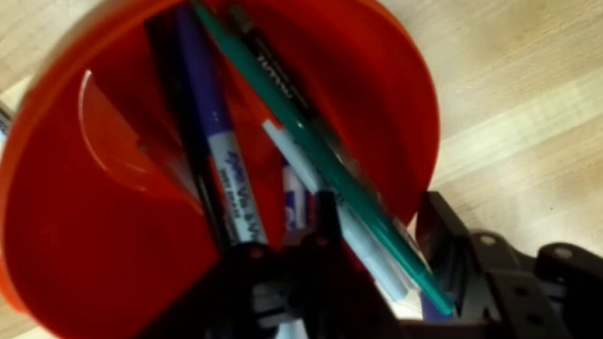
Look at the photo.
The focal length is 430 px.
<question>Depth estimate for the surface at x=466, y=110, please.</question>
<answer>8.5 inches</answer>
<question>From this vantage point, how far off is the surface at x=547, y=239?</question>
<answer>10.3 inches</answer>
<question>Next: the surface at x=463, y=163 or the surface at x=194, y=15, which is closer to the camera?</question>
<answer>The surface at x=194, y=15</answer>
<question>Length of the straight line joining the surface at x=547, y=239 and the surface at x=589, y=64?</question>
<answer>4.3 inches</answer>
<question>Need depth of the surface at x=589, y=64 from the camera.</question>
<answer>8.0 inches</answer>
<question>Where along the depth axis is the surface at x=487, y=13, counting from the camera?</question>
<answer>7.6 inches</answer>
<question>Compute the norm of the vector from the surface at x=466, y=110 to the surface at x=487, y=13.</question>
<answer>1.9 inches</answer>
